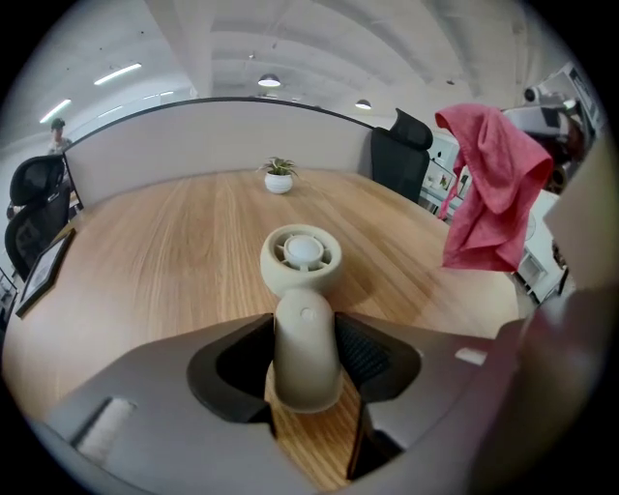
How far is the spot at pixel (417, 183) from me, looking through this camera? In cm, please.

77.7 cm

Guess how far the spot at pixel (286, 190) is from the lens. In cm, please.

31.3 cm

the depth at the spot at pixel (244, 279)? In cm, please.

13.9 cm

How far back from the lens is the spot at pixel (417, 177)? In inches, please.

29.9 in

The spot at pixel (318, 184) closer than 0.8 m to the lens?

yes

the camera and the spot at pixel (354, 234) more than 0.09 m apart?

yes

